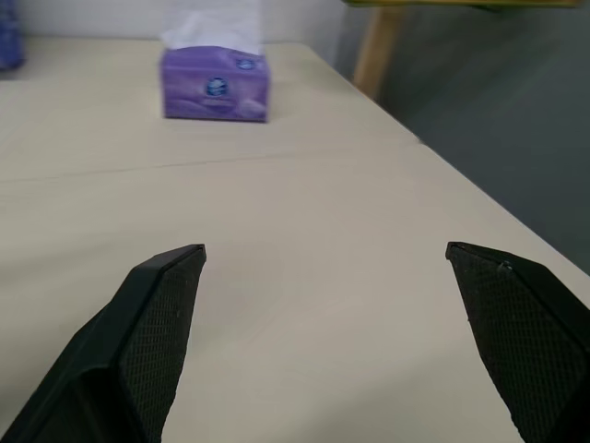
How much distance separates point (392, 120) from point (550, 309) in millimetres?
497

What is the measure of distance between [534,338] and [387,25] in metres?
0.593

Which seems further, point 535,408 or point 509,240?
point 509,240

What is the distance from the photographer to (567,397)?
6.0 centimetres

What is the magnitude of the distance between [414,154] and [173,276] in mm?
422

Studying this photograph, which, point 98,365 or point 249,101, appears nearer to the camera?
point 98,365

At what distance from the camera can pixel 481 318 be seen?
0.086 meters

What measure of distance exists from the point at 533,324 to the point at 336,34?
818 mm

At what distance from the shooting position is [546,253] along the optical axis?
1.041ft

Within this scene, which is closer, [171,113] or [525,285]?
[525,285]

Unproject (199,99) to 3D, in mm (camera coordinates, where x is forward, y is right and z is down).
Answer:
(414, -105, -140)

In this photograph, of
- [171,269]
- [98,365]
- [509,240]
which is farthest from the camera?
[509,240]

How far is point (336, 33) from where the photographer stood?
2.522ft

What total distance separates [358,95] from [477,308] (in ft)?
1.774

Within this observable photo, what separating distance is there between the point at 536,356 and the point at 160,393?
2.79 inches

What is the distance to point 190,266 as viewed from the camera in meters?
0.092

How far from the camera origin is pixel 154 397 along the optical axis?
0.068 metres

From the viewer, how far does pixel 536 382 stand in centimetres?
6.7

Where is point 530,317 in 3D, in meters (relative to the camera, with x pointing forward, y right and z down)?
(0.068, 0.045, 0.018)

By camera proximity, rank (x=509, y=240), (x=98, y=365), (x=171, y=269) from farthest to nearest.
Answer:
(x=509, y=240) > (x=171, y=269) > (x=98, y=365)

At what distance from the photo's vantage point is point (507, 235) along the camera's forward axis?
13.18 inches

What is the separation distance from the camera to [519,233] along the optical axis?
344 millimetres

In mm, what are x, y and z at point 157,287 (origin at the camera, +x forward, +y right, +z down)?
(71, -26, 13)
